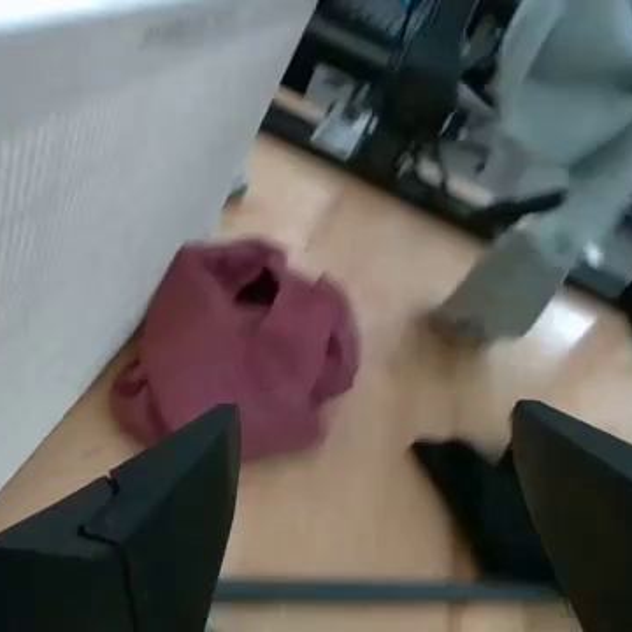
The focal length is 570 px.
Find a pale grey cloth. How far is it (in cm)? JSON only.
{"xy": [583, 107], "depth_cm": 34.5}
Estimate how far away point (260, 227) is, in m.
0.511
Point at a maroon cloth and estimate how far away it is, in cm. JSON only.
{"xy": [248, 332], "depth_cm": 33.7}
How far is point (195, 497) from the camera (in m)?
0.079
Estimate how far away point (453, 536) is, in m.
0.336
